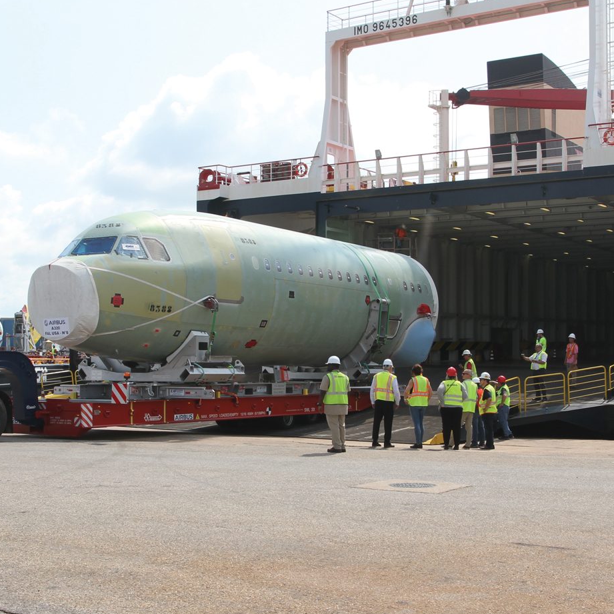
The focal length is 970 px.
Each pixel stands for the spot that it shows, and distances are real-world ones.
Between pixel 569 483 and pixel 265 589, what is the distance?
703 cm

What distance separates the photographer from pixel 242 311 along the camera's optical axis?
72.9ft

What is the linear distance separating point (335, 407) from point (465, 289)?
88.0 feet

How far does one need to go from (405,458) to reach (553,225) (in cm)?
2545

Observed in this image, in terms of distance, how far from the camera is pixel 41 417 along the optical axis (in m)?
20.2

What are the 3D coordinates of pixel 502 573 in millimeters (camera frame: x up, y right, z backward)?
(-1986, 1458, -7210)

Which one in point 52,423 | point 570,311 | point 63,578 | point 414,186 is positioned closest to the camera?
point 63,578

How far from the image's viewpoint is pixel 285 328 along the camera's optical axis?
2371 cm

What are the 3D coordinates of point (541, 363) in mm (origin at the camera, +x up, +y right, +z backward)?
(-1649, 6877, -28571)

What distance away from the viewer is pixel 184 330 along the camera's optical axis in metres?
21.1

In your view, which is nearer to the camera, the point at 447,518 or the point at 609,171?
the point at 447,518

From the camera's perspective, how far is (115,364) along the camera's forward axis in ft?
70.8

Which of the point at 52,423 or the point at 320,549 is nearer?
the point at 320,549

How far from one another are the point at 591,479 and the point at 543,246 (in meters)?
34.8

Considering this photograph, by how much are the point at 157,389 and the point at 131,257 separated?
3.05 metres

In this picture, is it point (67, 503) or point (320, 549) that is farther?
point (67, 503)

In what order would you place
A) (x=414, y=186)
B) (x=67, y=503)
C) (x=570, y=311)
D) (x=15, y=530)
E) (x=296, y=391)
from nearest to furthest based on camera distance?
(x=15, y=530) < (x=67, y=503) < (x=296, y=391) < (x=414, y=186) < (x=570, y=311)

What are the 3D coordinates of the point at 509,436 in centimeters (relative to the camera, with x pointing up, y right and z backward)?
(-328, 513, -2457)

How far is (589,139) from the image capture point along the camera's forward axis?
29.4m

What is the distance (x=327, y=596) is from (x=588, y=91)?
26880 mm

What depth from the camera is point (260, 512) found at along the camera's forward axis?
32.7 ft

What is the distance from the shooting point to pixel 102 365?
21.6 metres

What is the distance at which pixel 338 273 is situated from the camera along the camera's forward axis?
2548 centimetres
